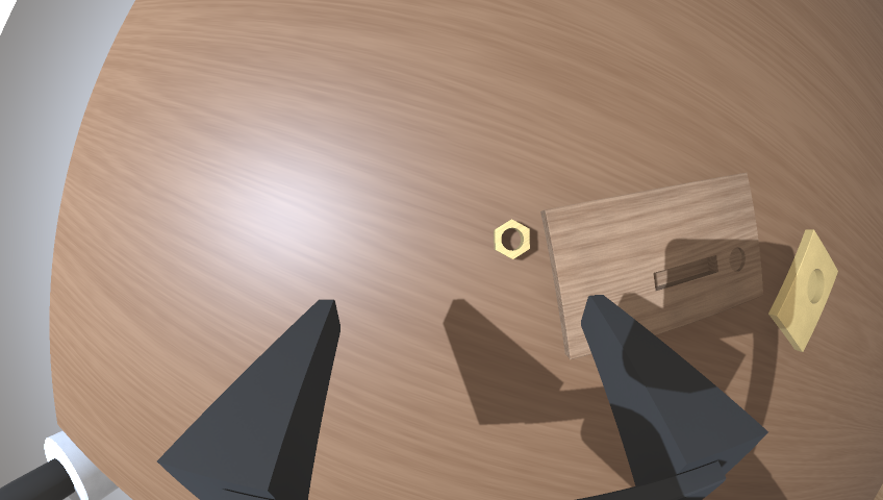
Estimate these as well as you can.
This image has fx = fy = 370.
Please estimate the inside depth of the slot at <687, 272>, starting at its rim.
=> 0.9 centimetres.
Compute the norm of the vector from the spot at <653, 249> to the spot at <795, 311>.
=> 13.0 centimetres.
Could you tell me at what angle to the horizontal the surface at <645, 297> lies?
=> 0°.
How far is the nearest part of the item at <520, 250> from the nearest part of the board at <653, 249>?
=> 0.9 centimetres.
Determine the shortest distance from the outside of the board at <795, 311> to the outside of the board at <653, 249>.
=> 2.3 centimetres.
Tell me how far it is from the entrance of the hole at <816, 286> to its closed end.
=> 0.7 centimetres.
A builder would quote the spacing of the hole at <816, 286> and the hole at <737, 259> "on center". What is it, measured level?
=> 9.1 centimetres.
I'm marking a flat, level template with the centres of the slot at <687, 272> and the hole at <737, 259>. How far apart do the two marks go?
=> 3.8 centimetres.
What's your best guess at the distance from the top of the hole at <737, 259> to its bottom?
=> 0.3 centimetres.
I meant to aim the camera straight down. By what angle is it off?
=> 3°.
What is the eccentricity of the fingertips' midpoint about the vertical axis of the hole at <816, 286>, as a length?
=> 24.4 centimetres.
